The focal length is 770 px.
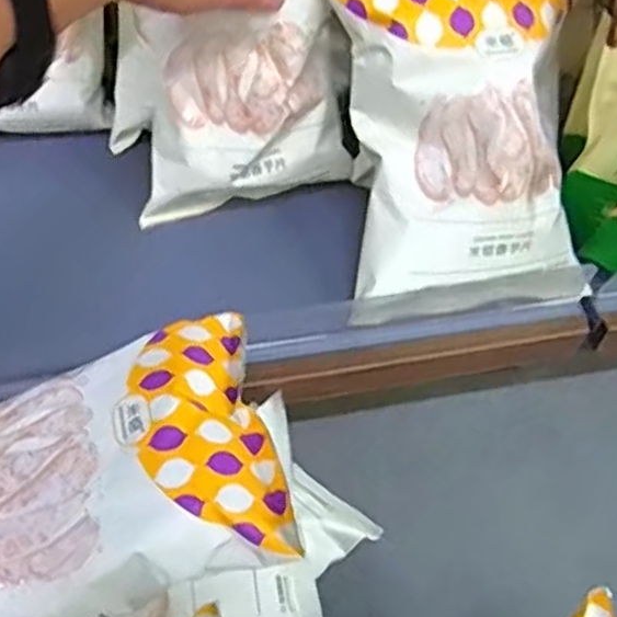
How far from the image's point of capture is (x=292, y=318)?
19.83 inches

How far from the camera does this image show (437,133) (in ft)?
1.564

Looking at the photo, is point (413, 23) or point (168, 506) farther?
point (413, 23)

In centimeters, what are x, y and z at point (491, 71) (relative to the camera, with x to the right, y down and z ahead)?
(10.1, -13.1, 44.4)

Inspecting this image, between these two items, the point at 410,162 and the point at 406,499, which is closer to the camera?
the point at 410,162

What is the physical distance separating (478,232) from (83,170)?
0.320 meters

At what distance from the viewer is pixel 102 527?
340 millimetres

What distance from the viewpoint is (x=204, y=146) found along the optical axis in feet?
1.688

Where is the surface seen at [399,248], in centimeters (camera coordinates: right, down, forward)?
(5.5, -3.6, 47.7)

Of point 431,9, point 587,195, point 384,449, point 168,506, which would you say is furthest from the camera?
point 384,449

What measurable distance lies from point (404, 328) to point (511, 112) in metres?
0.147

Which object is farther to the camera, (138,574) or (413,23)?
(413,23)

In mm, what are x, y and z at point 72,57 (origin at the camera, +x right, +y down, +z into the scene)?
(-171, -181, 566)

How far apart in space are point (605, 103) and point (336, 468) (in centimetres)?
31.1

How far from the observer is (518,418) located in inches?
24.33

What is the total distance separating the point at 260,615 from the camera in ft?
1.284

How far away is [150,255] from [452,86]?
11.85 inches

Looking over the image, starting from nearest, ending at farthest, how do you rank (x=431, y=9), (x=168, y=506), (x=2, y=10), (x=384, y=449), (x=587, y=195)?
(x=2, y=10), (x=168, y=506), (x=431, y=9), (x=587, y=195), (x=384, y=449)

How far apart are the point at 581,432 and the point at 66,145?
46.3cm

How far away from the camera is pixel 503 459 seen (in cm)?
59.6

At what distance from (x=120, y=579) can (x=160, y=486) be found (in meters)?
0.045

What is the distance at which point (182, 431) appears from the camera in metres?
0.361

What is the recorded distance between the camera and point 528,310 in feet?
1.713
